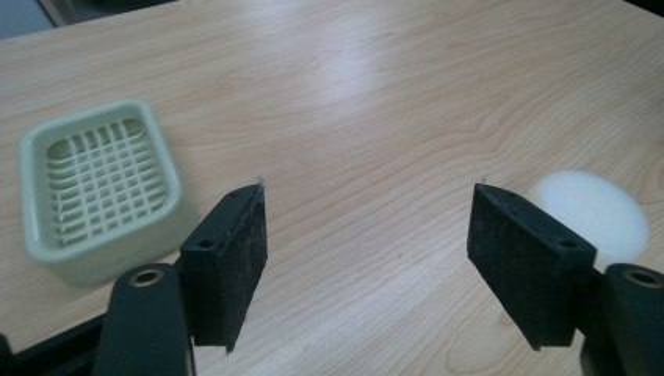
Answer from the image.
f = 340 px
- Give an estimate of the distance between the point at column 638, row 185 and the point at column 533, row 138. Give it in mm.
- about 80 millimetres
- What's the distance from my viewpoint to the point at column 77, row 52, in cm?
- about 34.5 centimetres
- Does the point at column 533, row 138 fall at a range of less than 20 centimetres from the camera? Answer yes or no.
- no
